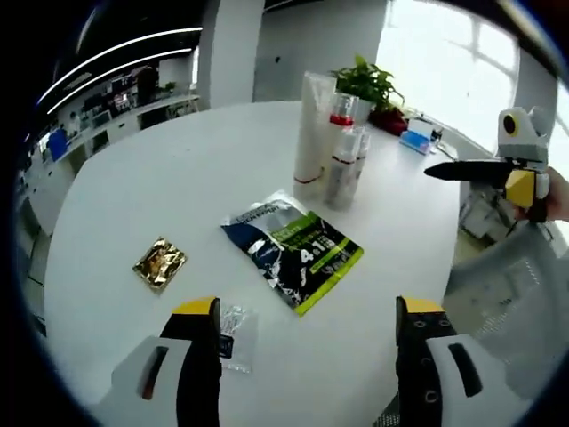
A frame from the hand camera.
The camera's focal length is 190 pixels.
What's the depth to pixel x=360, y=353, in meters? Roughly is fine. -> 0.14 m
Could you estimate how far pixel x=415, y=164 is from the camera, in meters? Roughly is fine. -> 0.53 m
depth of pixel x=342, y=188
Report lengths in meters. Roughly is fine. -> 0.26 m
